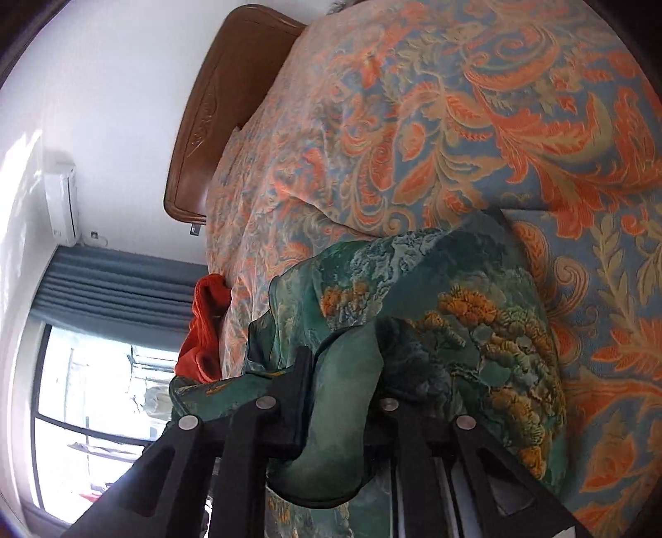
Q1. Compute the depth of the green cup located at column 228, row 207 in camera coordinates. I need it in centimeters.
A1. no green cup in view

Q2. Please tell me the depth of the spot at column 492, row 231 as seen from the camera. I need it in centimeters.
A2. 9.9

